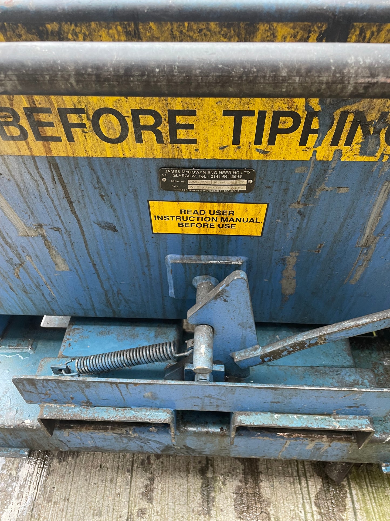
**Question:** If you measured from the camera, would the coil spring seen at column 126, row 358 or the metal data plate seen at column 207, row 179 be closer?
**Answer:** The metal data plate.

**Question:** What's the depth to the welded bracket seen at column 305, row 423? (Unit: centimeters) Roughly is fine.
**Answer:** Somewhere near 56 cm.

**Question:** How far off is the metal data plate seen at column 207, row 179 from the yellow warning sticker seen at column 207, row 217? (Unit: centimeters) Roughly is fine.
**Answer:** It comes to 6 cm.

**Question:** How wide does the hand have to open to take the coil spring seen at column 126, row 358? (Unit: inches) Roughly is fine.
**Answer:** Somewhere near 1 in.

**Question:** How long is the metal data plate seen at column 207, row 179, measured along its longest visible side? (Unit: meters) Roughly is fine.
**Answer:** My estimate is 0.11 m.

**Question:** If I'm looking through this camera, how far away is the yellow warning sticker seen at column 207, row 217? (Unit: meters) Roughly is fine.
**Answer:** Somewhere near 0.53 m.

